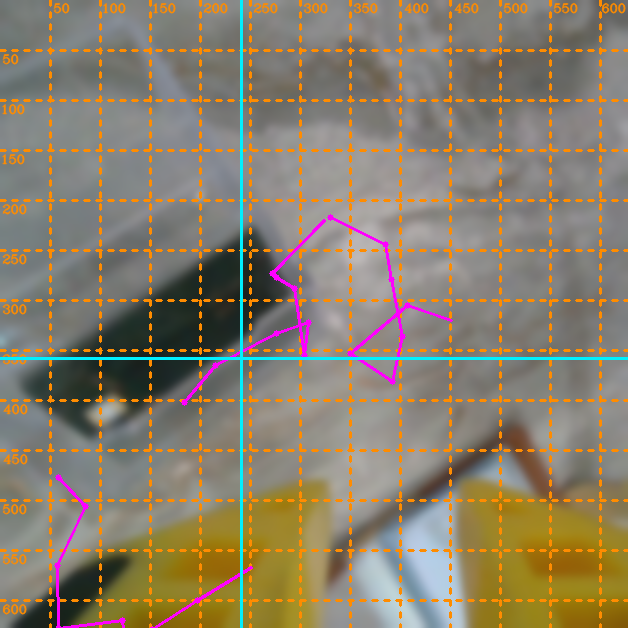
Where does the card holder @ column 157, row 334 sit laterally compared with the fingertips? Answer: Left by 78mm
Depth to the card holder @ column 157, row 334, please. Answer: About 169mm
